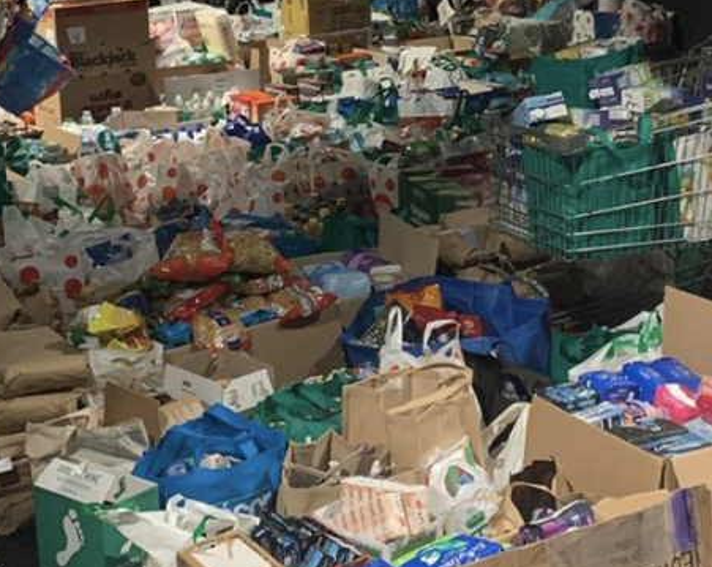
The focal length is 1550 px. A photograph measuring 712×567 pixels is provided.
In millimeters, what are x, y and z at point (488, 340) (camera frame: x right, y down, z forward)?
(339, 146, 3968)

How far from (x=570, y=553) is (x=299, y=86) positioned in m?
5.37

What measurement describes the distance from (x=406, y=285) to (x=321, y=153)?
1.47 m

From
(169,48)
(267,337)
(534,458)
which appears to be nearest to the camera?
(534,458)

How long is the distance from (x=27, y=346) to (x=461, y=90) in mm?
2936

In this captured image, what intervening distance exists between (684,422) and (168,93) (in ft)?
14.9

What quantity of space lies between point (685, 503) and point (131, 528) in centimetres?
129

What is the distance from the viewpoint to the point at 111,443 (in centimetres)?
355

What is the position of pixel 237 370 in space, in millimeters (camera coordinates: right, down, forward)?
(-294, 216, 3953)

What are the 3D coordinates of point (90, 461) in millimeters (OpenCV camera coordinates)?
(-572, 385, 3468)

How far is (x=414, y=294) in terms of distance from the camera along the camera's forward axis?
4158mm

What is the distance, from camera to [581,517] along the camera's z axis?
2.63 metres

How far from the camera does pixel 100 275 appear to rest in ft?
15.2

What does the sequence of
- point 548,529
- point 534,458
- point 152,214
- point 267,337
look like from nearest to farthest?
point 548,529 < point 534,458 < point 267,337 < point 152,214

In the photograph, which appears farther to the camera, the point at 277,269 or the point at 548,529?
the point at 277,269

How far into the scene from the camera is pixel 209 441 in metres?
3.37

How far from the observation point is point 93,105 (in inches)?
283

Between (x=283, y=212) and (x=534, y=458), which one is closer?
(x=534, y=458)

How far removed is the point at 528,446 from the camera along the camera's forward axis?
10.7 ft

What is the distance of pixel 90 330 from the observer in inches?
166

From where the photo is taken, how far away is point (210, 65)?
302 inches

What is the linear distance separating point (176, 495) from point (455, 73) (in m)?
4.02

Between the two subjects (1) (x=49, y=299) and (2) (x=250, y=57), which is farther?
(2) (x=250, y=57)
